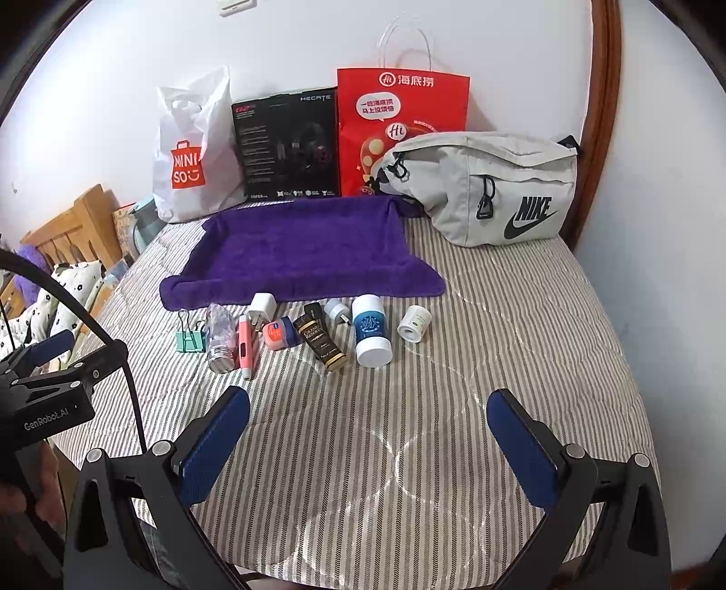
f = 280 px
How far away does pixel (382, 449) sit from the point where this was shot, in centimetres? 23.1
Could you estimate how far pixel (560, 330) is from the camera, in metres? 0.316
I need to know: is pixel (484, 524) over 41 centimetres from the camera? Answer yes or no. no
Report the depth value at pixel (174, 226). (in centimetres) 52.0
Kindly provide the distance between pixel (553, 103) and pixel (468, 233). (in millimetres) 440
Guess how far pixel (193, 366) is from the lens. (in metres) 0.284
